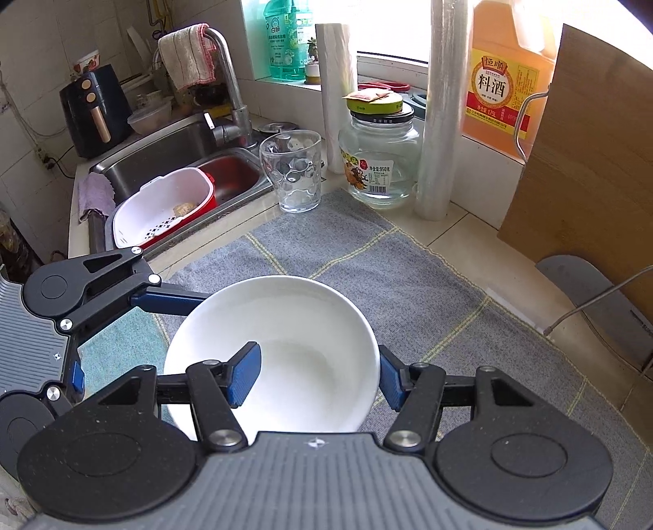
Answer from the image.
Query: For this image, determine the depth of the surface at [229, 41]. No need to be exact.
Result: It's roughly 61 centimeters from the lens.
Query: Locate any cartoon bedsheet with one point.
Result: The camera can't see the cartoon bedsheet from here.
